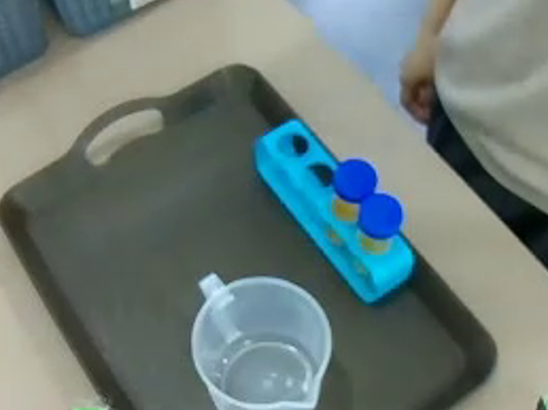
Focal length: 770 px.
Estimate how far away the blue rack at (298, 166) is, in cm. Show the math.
Actual size ≈ 17.3 cm
Edges: (270, 131), (396, 286)
Size in the image = √((396 - 270)² + (286 - 131)²) = 200 px
Depth = focal length × actual size / size in the image = 770 × 17.3 / 200 = 66.6 cm
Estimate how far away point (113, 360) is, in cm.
62.5
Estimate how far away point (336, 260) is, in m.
0.66
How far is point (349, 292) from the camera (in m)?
0.66
